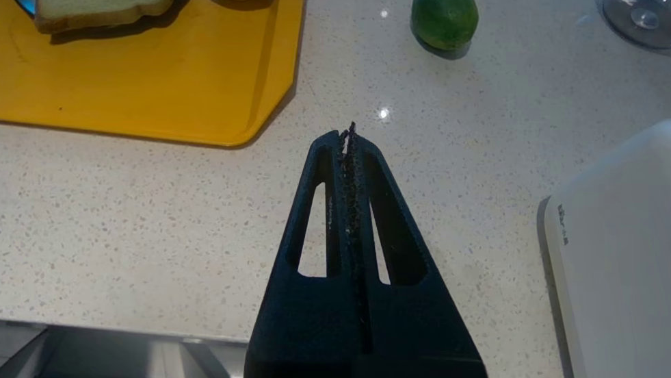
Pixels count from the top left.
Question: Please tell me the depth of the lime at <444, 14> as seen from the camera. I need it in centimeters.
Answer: 44.3 cm.

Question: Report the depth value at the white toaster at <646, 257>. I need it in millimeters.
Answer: 289 mm.

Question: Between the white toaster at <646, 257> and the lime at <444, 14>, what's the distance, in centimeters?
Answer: 27.8 cm.

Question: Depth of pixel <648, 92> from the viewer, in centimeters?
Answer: 50.6 cm.

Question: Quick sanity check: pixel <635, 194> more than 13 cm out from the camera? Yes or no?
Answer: Yes.

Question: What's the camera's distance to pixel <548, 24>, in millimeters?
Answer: 527 mm.

